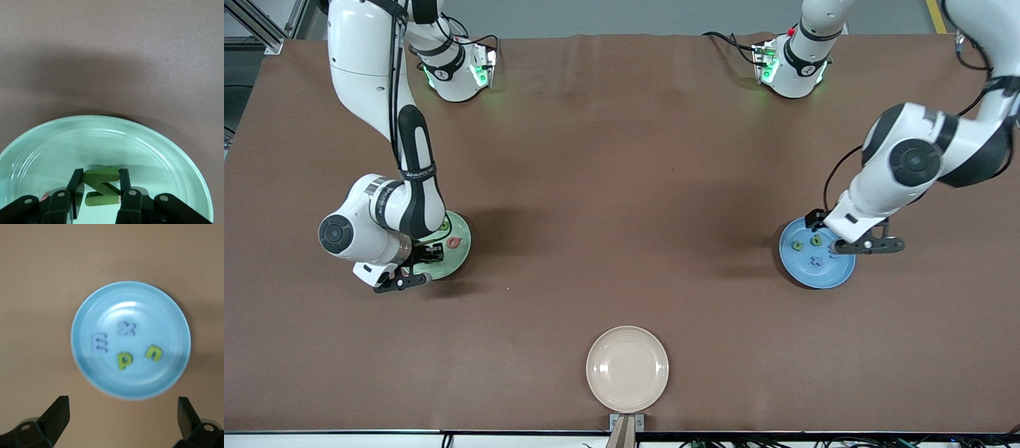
**Question:** Check whether the blue plate at column 172, row 311 lies right of the TCP.
**Answer:** Yes

**Question:** How far forward is the blue plate at column 172, row 311, measured from the fingertips along where the gripper points? Give it in cm.
**Answer:** Around 13.7cm

**Question:** Going by the picture from the wrist, should the gripper shift up or shift down to point at the blue plate at column 172, row 311?
**Answer:** Up

